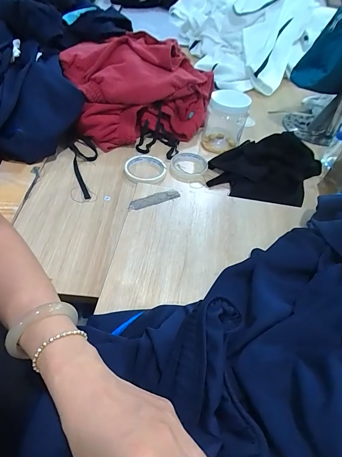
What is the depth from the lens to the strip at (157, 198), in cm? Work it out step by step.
Opposite edges: (128, 207), (178, 192)
True span across the line of sight: about 9.8 cm
Span in pixels = sqrt((178 - 128)^2 + (207 - 192)^2) = 52 px
Focal length: about 290 px
Depth = focal length * true span / span in pixels = 290 * 9.8 / 52 = 54.7 cm
